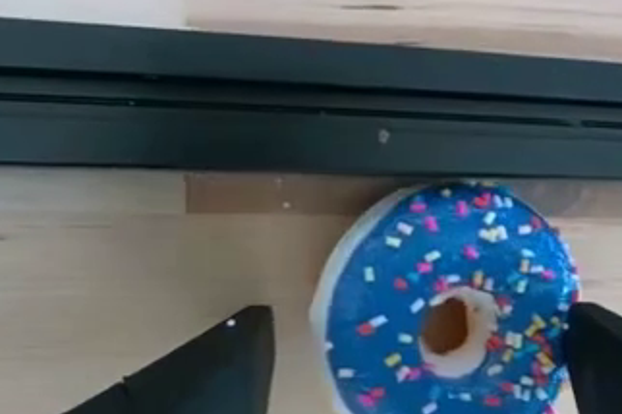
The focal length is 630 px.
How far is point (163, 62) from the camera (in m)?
0.088
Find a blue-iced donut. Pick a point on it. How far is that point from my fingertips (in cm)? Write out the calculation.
Where the fingertips would meet: at (425, 336), depth ≈ 11.0 cm
Blue-iced donut: at (451, 240), depth ≈ 10.0 cm
Ahead = object depth - fingertip depth = 10.0 - 11.0 = -1.0 cm
Right of the fingertips ≈ 0.3 cm
Down from the fingertips ≈ -1.7 cm
Total distance = sqrt(ahead^2 + right^2 + down^2) = sqrt((-1.0)^2 + 0.3^2 + (-1.7)^2) = 2.0 cm
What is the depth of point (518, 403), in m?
0.102
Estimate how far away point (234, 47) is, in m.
0.091
